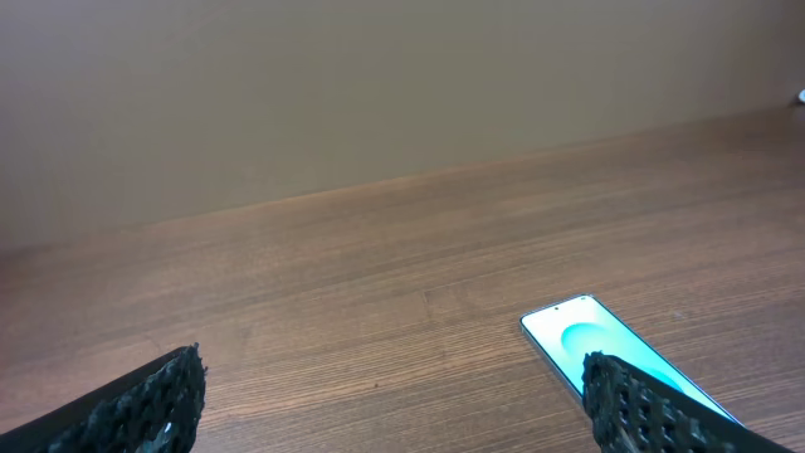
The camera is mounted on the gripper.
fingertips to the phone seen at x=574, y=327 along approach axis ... 0.181 metres
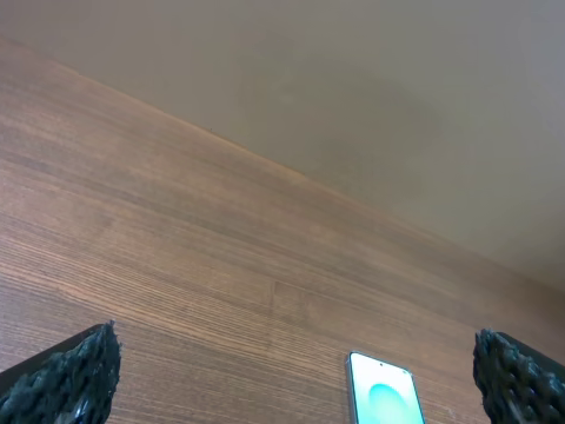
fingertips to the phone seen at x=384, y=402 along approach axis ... 0.145 metres
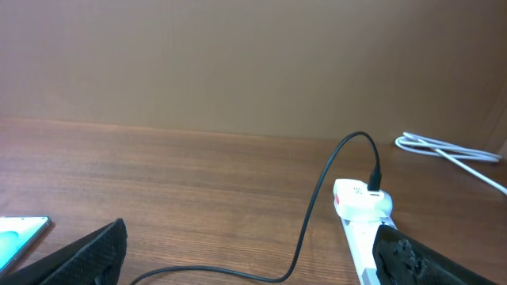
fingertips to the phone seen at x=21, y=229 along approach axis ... 0.172 metres
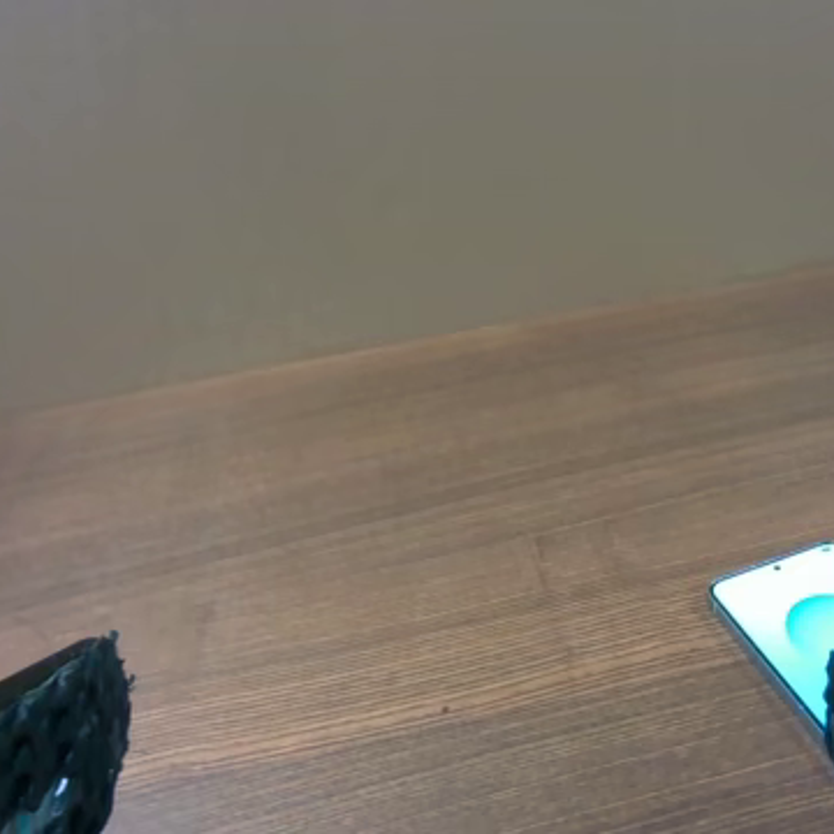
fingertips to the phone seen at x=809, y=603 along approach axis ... 0.181 metres
